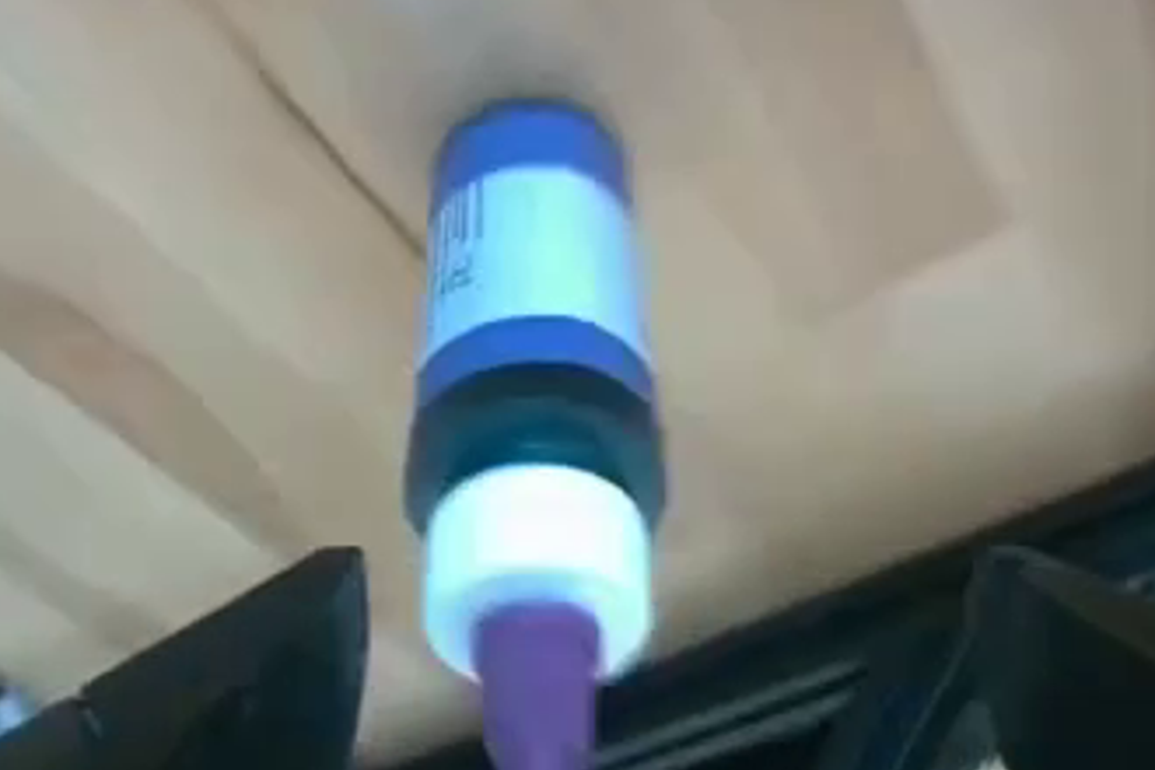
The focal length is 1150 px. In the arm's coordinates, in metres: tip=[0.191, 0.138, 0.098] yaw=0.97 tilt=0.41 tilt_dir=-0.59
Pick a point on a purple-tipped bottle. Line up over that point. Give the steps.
Purple-tipped bottle: pixel (537, 460)
Where the gripper would land: (652, 78)
Error right in the image ≈ -0.016 m
Error up in the image ≈ -0.004 m
Image right, in the arm's axes = (cos(yaw), sin(yaw)) = (cos(0.97), sin(0.97)) = (0.565, 0.825)
Image up, in the arm's axes = (-sin(yaw), cos(yaw)) = (-0.825, 0.565)
Move = error right × image right + error up × image up = -0.016 × (0.565, 0.825) + (-0.004) × (-0.825, 0.565) = (-0.006, -0.015) m
Target = tip + move = (0.191, 0.138) + (-0.006, -0.015) = (0.185, 0.123) m
Length of the move = √((-0.006)² + (-0.015)²) = 0.016 m
Lined up before moving (within 0.02 m)? 0.016 < 0.02, so yes
